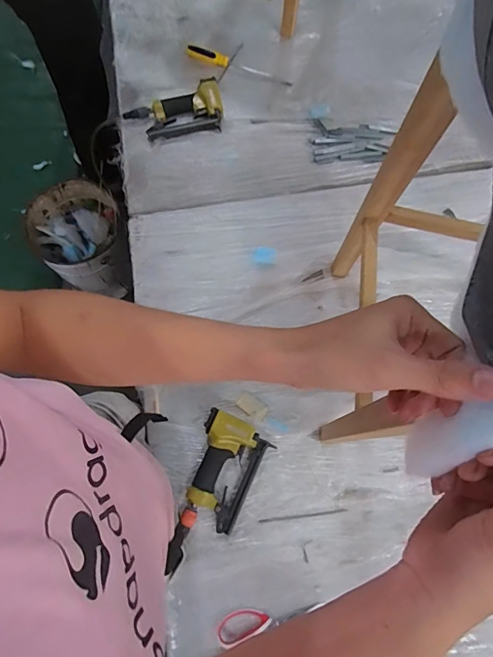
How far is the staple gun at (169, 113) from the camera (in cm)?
99.2
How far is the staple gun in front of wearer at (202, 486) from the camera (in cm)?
77.2
